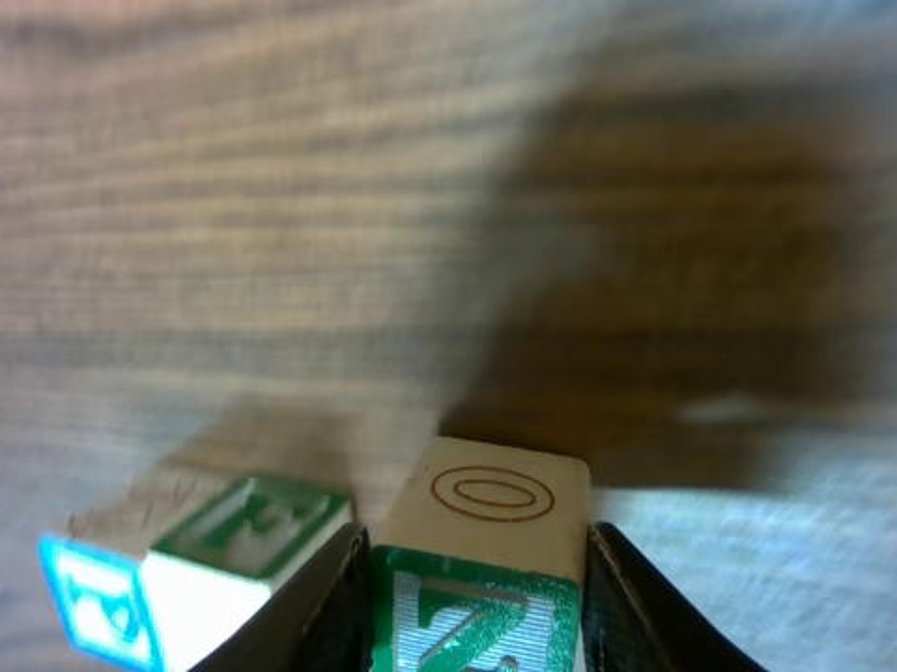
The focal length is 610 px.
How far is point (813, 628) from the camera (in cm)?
10.2
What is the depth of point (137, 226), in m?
0.127
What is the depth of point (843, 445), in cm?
9.1
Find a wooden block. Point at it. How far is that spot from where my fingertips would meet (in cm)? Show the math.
Where the fingertips would meet: pixel (475, 556), depth ≈ 9.5 cm
Wooden block: pixel (479, 542), depth ≈ 8.4 cm
Forward = object depth - fingertip depth = 8.4 - 9.5 = -1.1 cm
Right of the fingertips ≈ 0.1 cm
Down from the fingertips ≈ -0.6 cm
Straight-line distance = √(forward² + right² + down²) = √((-1.1)² + 0.1² + (-0.6)²) = 1.3 cm
